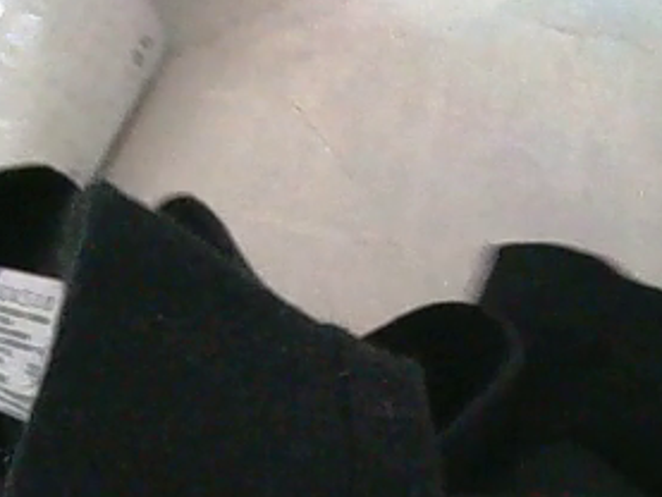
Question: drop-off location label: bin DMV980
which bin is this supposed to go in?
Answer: bin DMV980

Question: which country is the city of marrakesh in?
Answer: morocco

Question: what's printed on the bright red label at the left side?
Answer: the label is actually white, and its print is too blurry to read.

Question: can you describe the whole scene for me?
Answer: dark, nearly black shapes with some rounded edges fill the lower part of the view, and a white label with printed lines sits at the left. behind them is a plain pale surface with a few faint marks, and something whitish is in the top left corner. the whole image is pretty soft and grainy.

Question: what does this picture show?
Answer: it's a blurry close-up of some dark, nearly black shapes in front of a pale surface, with a white printed label at the left edge.

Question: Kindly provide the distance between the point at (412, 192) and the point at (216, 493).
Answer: 31.5 centimeters.

